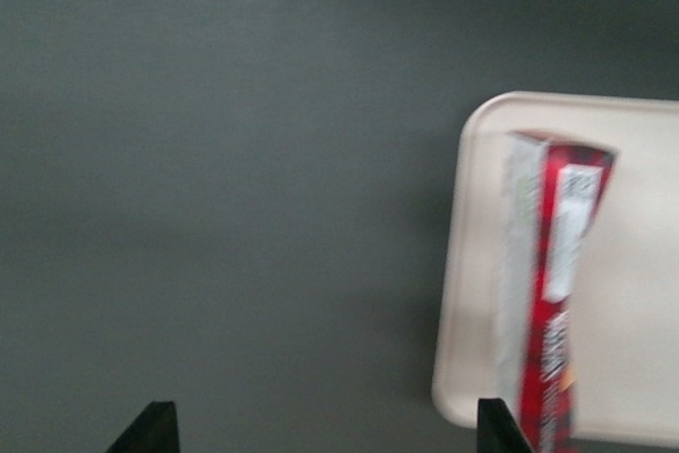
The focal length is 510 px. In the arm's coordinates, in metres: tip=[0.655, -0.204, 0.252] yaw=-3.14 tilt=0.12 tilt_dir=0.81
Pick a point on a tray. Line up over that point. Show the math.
Tray: pixel (674, 244)
Where the gripper would land: (369, 229)
Gap right in the image: about 0.227 m
Gap up in the image: about -0.008 m
Image right, in the arm's axes = (cos(yaw), sin(yaw)) = (cos(-3.14), sin(-3.14)) = (-1.000, -0.002)
Image up, in the arm's axes = (-sin(yaw), cos(yaw)) = (0.002, -1.000)
Move = gap right * image right + gap up * image up = 0.227 * (-1.000, -0.002) + (-0.008) * (0.002, -1.000) = (-0.227, 0.008) m
Goal = tip + move = (0.655, -0.204) + (-0.227, 0.008) = (0.428, -0.196) m
Length of the move = sqrt((-0.227)^2 + 0.008^2) = 0.227 m
Lined up to begin with (within 0.02 m)? 0.227 >= 0.02, so no
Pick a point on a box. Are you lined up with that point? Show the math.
Box: pixel (547, 293)
Where the gripper would land: (369, 229)
Gap right in the image: about 0.106 m
Gap up in the image: about -0.009 m
Image right, in the arm's axes = (cos(yaw), sin(yaw)) = (cos(-3.14), sin(-3.14)) = (-1.000, -0.002)
Image up, in the arm's axes = (-sin(yaw), cos(yaw)) = (0.002, -1.000)
Move = gap right * image right + gap up * image up = 0.106 * (-1.000, -0.002) + (-0.009) * (0.002, -1.000) = (-0.106, 0.009) m
Goal = tip + move = (0.655, -0.204) + (-0.106, 0.009) = (0.549, -0.195) m
Length of the move = sqrt((-0.106)^2 + 0.009^2) = 0.106 m
Lined up (within 0.02 m)? 0.106 >= 0.02, so no
